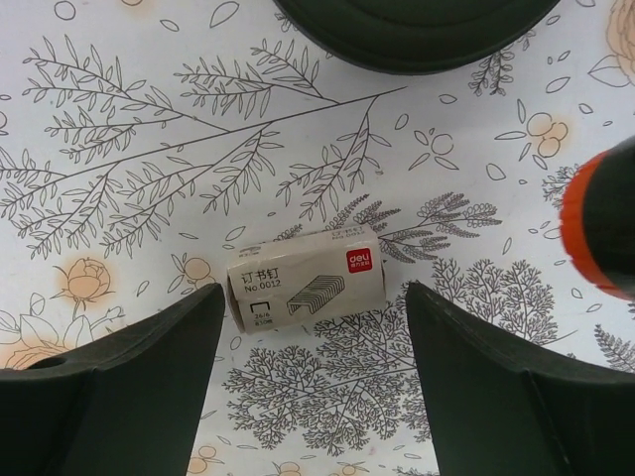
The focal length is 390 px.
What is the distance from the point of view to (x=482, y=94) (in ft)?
0.454

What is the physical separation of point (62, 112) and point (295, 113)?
0.265ft

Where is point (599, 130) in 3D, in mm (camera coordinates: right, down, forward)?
(106, -42, 145)

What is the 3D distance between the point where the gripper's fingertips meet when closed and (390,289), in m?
0.034

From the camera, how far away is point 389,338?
0.171 metres

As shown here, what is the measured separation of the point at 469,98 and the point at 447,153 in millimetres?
20

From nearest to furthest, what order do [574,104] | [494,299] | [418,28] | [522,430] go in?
[522,430] < [418,28] < [574,104] < [494,299]

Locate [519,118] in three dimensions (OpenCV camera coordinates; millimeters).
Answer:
(74, -45, 142)

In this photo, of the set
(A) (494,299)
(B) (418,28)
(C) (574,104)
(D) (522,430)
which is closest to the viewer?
(D) (522,430)

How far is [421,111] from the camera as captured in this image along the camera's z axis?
0.139m

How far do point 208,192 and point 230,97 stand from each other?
0.115 feet

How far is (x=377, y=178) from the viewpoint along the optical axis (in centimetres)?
14.7

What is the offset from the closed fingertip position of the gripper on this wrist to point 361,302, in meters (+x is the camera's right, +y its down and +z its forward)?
(0.018, 0.003, -0.004)

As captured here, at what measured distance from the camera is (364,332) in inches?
6.67

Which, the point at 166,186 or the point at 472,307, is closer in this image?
the point at 166,186

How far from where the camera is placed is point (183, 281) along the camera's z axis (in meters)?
0.157

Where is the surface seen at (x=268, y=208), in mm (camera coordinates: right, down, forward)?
(-19, -13, 149)

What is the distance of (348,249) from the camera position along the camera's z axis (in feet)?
0.449

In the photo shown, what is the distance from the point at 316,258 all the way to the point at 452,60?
0.259 feet

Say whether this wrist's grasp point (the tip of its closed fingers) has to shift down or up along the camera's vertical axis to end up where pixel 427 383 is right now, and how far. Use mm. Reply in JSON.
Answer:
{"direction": "down", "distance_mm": 25}

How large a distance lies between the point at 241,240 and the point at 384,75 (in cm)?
8.0

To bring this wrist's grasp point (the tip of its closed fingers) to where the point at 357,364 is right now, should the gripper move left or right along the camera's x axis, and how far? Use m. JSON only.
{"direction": "right", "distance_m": 0.019}

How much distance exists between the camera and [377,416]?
18.6cm

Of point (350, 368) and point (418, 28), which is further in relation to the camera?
point (350, 368)

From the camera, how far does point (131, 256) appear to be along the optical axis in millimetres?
153

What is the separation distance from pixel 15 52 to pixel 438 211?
15.7 centimetres
